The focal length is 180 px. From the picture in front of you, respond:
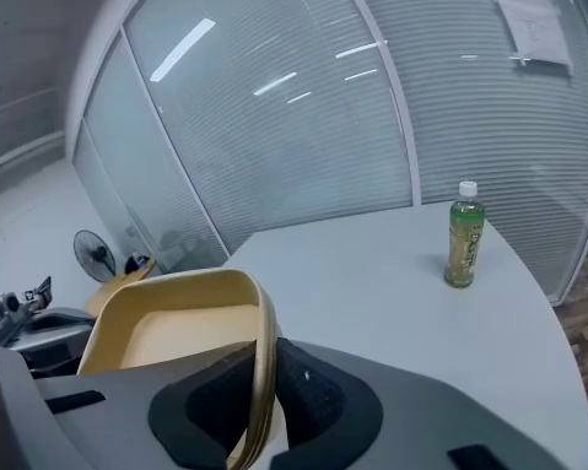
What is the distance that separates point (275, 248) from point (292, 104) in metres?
0.551

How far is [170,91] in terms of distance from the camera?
0.681m

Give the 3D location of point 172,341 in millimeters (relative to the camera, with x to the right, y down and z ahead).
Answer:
(-101, 91, 121)

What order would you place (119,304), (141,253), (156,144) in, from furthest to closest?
(141,253), (156,144), (119,304)

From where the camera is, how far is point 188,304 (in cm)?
13.5

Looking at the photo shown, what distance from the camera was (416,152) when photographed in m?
0.577

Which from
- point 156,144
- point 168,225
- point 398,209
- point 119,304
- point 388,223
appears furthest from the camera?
point 168,225

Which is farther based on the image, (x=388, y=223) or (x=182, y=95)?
(x=182, y=95)

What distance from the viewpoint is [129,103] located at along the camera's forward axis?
0.750m

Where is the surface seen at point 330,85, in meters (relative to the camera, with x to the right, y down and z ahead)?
(0.141, -0.518, 0.555)

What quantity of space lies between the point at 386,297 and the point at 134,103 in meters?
1.519

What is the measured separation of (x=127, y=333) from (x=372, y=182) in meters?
0.780

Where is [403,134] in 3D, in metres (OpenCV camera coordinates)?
(0.380, -0.344, 0.565)

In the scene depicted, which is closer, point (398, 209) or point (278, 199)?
point (398, 209)

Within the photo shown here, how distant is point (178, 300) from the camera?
13.3cm

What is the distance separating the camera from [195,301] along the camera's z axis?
13.4 centimetres

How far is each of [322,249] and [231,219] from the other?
1.966 ft

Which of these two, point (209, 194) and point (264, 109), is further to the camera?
point (209, 194)

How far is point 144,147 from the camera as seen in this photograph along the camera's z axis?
896mm

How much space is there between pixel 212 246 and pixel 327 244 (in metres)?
0.840

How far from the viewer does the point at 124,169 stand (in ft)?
3.458

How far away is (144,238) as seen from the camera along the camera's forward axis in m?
1.444

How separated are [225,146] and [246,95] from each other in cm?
24.7
